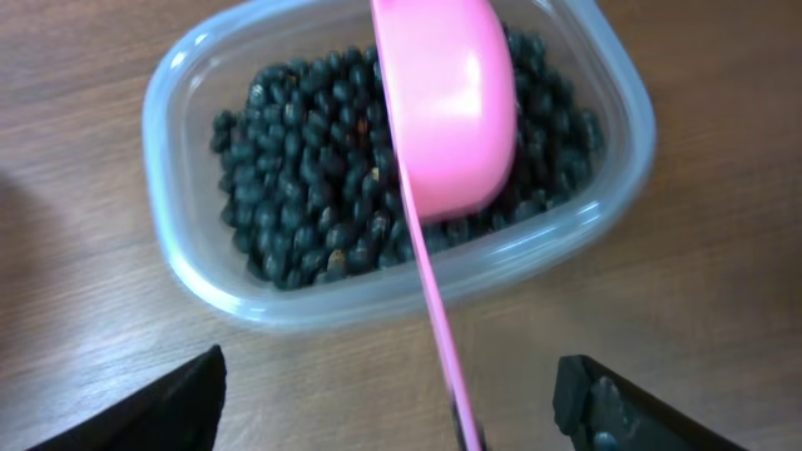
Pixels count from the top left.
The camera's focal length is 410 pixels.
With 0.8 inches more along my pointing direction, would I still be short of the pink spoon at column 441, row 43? Yes
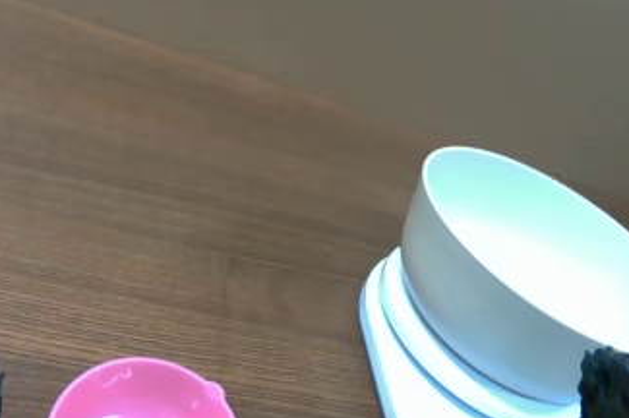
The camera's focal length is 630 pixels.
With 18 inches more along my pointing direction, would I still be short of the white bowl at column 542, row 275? No
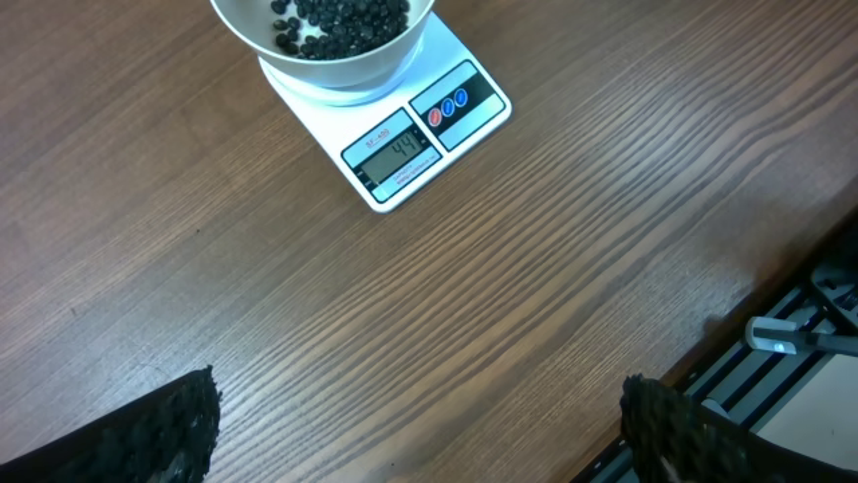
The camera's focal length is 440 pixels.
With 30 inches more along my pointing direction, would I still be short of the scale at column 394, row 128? No
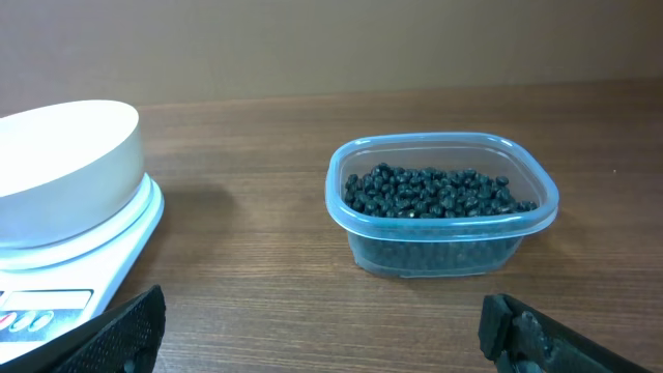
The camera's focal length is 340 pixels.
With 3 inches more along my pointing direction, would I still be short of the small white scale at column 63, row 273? Yes
